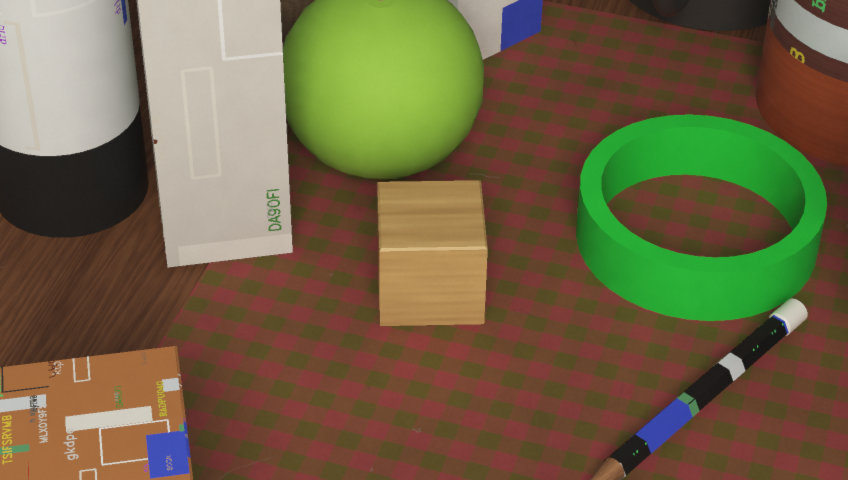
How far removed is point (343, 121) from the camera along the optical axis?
0.673m

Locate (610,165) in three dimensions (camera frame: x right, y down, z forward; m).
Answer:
(0.071, -0.029, 0.694)

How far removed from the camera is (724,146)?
2.326 ft

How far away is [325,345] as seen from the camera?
0.647 meters

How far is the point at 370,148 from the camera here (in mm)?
678

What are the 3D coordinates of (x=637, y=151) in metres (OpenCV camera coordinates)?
(0.083, -0.034, 0.705)

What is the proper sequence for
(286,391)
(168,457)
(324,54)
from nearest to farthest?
(168,457) → (286,391) → (324,54)

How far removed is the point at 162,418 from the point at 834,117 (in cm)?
32.3

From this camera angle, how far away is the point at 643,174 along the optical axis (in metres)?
0.716

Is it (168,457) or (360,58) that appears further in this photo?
(360,58)

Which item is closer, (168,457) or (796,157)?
(168,457)

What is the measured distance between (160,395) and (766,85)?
12.75 inches

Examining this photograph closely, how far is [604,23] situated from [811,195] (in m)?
0.161

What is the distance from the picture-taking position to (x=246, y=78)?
62.6cm

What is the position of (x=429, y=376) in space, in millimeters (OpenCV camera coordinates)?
(2, 48, 636)

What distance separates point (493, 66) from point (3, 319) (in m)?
0.240

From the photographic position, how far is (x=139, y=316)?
25.94 inches

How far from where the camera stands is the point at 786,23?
712 millimetres

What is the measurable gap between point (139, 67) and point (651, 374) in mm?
271

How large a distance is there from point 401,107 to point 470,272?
0.072 m

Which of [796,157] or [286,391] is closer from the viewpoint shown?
[286,391]

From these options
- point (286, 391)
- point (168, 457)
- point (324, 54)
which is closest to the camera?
point (168, 457)

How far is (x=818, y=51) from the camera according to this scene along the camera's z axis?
2.303ft
